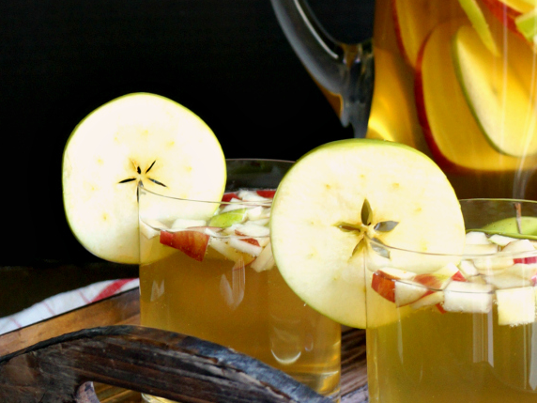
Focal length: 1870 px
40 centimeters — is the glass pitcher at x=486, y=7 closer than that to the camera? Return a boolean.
false
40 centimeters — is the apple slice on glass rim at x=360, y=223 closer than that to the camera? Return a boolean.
false
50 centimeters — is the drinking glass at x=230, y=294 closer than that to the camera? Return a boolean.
false
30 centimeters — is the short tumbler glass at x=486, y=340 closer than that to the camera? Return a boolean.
false
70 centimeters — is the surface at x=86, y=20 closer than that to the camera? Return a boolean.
false
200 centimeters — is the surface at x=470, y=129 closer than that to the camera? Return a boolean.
true
